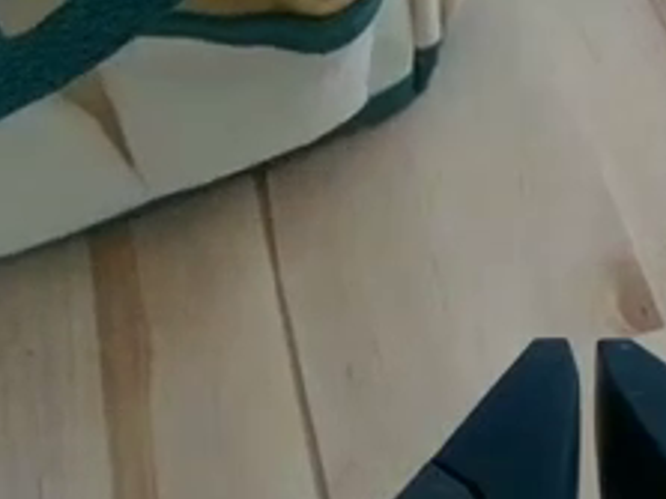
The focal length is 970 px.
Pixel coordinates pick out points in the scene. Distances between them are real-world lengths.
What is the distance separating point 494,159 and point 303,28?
101mm

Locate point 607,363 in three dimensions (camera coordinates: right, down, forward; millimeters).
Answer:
(29, 12, 98)

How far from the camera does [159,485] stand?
0.23 metres

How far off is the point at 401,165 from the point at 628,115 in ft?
0.21

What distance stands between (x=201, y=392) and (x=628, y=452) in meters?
0.16

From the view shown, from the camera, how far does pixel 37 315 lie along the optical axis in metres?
0.25

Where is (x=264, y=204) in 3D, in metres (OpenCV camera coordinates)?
(-0.016, -0.012, 0.258)

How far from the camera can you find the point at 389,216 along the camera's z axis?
0.821 feet

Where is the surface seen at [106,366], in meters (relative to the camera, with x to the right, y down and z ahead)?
(-0.052, 0.027, 0.243)

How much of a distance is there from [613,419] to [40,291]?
19.2 cm

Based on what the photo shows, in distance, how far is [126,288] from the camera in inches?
9.93

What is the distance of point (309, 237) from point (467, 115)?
0.06 metres

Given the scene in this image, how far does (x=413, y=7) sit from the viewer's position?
0.785 ft

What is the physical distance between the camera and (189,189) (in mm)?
248

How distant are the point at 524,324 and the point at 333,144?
0.239 ft

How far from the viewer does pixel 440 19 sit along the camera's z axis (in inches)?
10.12

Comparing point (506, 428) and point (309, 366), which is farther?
point (309, 366)

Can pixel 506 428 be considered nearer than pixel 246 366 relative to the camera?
Yes

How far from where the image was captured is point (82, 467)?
0.759 ft

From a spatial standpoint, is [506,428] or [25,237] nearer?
[506,428]

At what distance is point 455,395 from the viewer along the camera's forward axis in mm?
224
